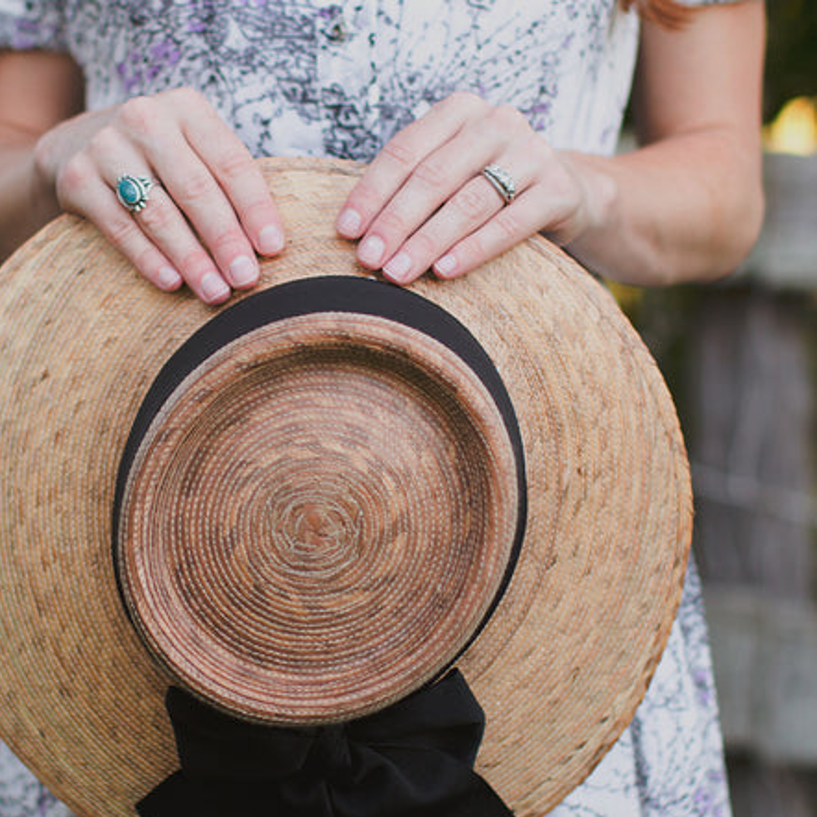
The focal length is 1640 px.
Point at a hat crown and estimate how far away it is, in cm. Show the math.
Pixel: (320, 507)
Opposite edges: (231, 710), (409, 292)
Size in the image = √((409 - 231)² + (710 - 292)²) = 454 px
Physical size ≈ 20.4 cm
Depth = focal length · physical size / size in the image = 1640 · 20.4 / 454 = 73.7 cm
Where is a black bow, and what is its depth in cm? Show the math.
Pixel: (337, 797)
Opposite edges: (141, 816), (507, 808)
Size in the image = √((507 - 141)² + (816 - 808)²) = 366 px
Physical size ≈ 17.1 cm
Depth = focal length · physical size / size in the image = 1640 · 17.1 / 366 = 76.6 cm
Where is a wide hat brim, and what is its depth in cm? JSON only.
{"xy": [74, 437], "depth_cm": 76.8}
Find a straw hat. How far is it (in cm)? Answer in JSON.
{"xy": [296, 509], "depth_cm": 73.5}
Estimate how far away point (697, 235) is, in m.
0.903
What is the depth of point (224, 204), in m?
0.747
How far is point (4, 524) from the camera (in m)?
0.777
